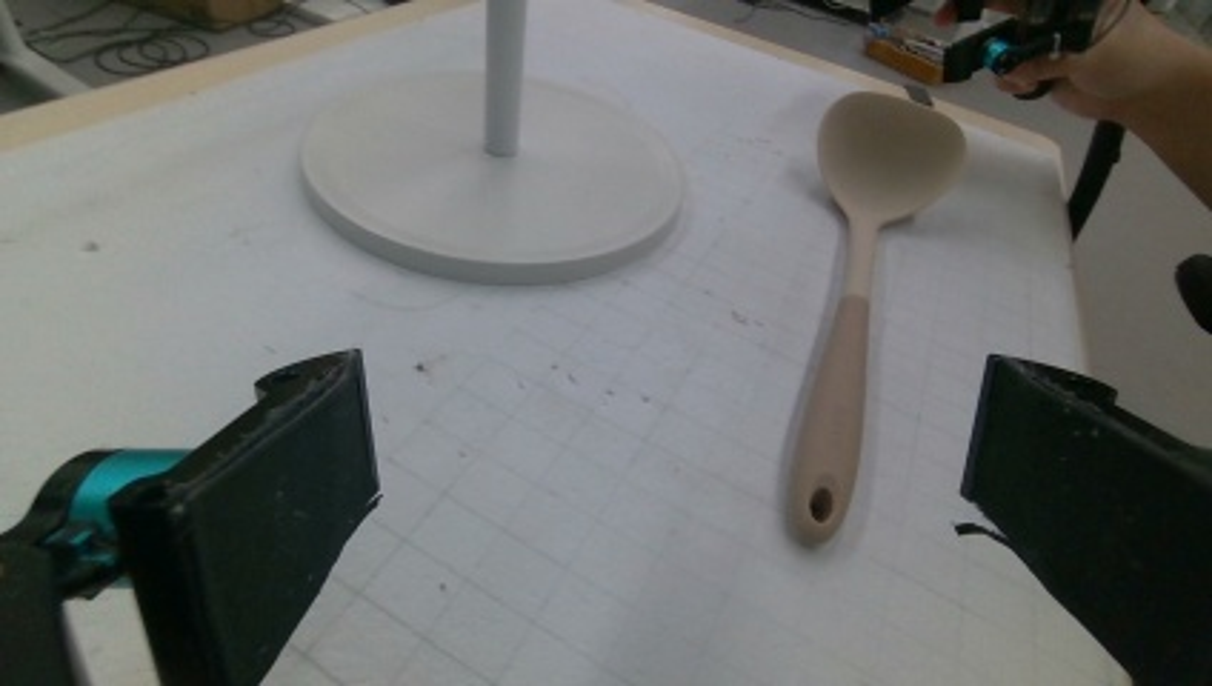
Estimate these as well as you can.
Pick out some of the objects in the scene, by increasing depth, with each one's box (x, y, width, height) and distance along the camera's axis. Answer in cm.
white round stand: [303, 74, 383, 209], 31.9 cm
beige ladle: [789, 91, 177, 455], 38.3 cm

